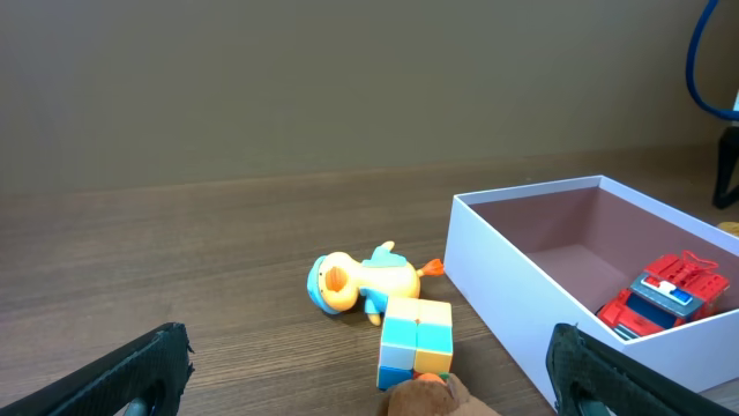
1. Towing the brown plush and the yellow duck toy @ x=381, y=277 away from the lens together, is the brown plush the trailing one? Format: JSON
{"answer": "yes"}
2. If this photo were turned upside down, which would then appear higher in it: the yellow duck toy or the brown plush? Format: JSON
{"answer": "the brown plush"}
